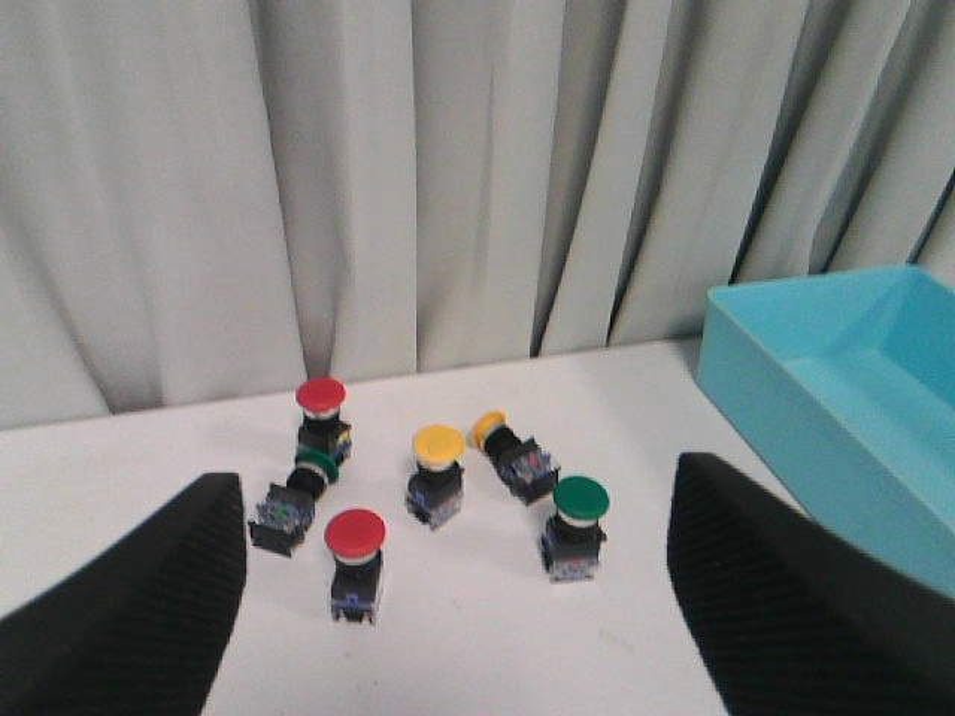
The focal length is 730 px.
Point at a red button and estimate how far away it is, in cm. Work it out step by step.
Position in the image: (355, 530)
Endpoints: (324, 534), (384, 534)
Span in the image = 384 - 324 = 60 px
Real span ≈ 3.7 cm
Distance from the camera = focal length · real span / span in the image = 730 · 3.7 / 60 = 45.0 cm
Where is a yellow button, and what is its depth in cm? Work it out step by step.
Position in the image: (439, 443)
Endpoints: (414, 446), (464, 446)
Span in the image = 464 - 414 = 50 px
Real span ≈ 3.7 cm
Distance from the camera = focal length · real span / span in the image = 730 · 3.7 / 50 = 54.0 cm
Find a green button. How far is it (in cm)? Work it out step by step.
Position in the image: (582, 498)
Endpoints: (554, 498), (608, 498)
Span in the image = 608 - 554 = 54 px
Real span ≈ 3.7 cm
Distance from the camera = focal length · real span / span in the image = 730 · 3.7 / 54 = 50.0 cm
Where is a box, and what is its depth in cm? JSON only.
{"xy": [827, 369], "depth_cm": 74.1}
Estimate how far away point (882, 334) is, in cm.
77.0
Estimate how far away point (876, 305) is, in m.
0.752
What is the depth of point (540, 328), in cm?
75.0
